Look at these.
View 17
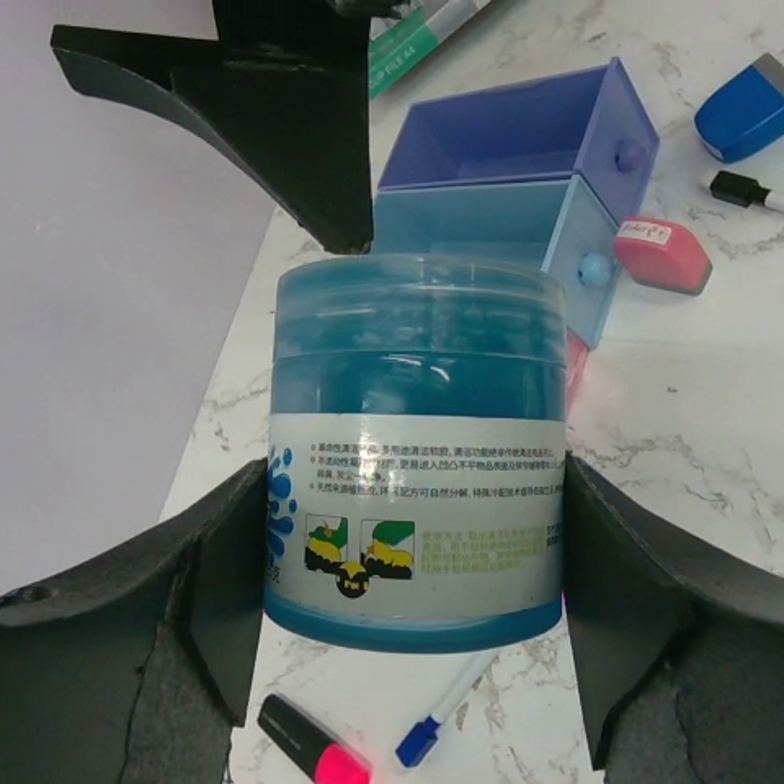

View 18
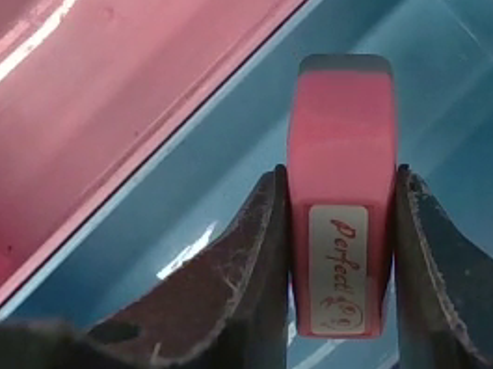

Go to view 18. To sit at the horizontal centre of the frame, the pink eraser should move left.
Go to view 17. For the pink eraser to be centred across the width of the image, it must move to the left.
